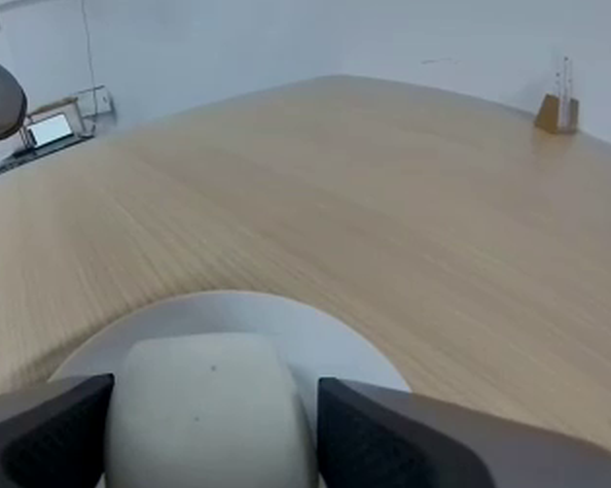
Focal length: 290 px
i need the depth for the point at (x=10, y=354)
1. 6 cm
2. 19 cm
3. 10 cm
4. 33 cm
3
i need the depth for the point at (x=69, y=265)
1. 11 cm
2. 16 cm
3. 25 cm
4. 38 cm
2
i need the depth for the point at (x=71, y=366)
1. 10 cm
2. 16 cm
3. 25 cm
1
